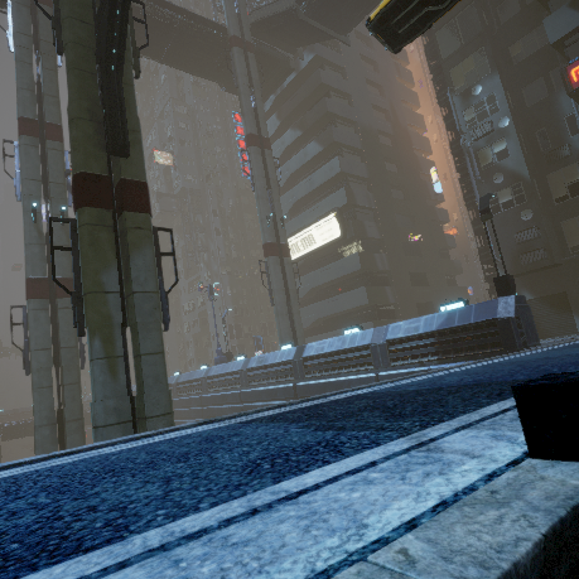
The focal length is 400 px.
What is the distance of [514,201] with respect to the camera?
25.3 m

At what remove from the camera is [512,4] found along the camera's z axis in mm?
27001

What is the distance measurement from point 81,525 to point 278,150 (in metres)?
44.3

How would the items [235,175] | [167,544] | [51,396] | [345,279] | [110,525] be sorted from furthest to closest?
[235,175] → [345,279] → [51,396] → [110,525] → [167,544]

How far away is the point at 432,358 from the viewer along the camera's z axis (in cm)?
1734

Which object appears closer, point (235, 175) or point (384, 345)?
point (384, 345)

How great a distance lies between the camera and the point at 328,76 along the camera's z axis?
128ft

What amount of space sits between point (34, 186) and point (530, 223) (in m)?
27.7

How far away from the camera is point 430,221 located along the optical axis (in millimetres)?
44051

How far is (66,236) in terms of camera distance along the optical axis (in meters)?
20.9

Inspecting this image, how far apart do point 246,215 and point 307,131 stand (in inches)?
1030

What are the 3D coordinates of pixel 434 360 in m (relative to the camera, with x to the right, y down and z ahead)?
(6.31, 3.14, 18.13)

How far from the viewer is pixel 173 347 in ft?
223

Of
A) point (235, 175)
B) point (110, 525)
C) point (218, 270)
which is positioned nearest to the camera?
point (110, 525)

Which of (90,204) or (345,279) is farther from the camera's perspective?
(345,279)

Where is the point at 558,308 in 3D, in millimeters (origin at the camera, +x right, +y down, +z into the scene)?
(15709, 1163, 24851)

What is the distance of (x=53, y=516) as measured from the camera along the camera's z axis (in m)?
1.81

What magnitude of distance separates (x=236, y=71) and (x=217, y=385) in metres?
25.2

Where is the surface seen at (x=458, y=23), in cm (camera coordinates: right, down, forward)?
(1105, -1755, 2807)

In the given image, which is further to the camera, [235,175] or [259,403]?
[235,175]

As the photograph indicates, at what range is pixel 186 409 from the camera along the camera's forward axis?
34224mm

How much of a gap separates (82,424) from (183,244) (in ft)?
164

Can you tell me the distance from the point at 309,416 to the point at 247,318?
57.3 metres
